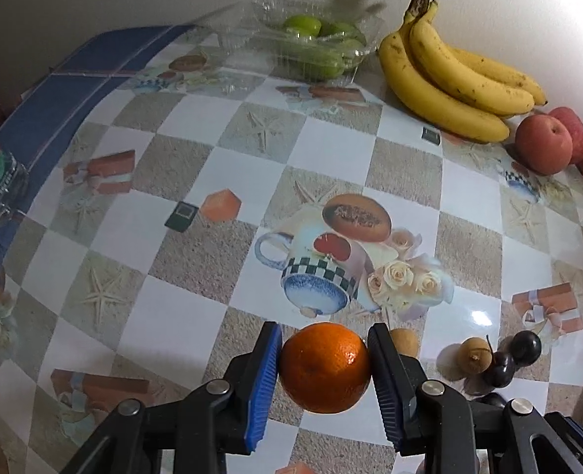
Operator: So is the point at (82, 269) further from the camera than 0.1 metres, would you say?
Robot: Yes
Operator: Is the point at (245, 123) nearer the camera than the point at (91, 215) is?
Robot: No
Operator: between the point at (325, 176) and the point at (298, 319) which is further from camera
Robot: The point at (325, 176)
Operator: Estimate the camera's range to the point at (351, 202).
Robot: 0.230 metres
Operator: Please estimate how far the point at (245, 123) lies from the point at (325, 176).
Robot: 0.093 metres
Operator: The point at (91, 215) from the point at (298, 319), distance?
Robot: 0.197 metres
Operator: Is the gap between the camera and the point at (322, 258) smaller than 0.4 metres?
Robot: Yes
